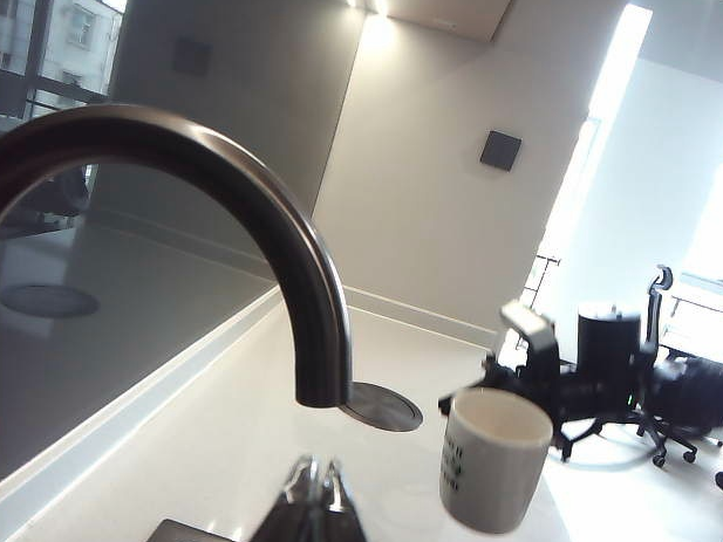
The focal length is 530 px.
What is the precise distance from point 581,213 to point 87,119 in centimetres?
364.5

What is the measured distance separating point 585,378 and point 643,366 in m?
0.060

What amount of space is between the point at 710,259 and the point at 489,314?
2898mm

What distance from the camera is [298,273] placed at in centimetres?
20.6

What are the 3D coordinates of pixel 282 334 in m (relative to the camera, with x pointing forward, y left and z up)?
(1.131, 0.166, -0.134)

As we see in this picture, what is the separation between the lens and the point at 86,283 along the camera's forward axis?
0.513m

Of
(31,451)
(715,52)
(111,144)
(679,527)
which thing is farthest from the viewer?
(715,52)

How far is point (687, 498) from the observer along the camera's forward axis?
2.536 m

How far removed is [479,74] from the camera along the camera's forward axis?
130.5 cm

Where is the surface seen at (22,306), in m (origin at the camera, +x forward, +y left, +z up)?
(0.432, 0.270, -0.028)

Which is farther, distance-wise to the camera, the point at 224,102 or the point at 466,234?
the point at 466,234

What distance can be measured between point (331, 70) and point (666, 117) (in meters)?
2.970

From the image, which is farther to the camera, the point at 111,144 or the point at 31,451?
the point at 31,451

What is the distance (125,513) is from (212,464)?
0.128 m

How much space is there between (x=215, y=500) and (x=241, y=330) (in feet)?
1.567

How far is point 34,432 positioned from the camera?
49.7 cm

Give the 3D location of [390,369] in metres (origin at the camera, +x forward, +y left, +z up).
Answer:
(1.091, -0.060, -0.202)

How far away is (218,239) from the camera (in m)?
0.827

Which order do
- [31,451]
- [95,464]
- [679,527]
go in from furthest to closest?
[679,527] > [95,464] > [31,451]

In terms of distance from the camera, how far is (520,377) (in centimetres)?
54.6

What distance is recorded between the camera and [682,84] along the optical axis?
3.281 meters

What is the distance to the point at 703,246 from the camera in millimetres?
3504

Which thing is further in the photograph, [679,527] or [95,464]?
[679,527]
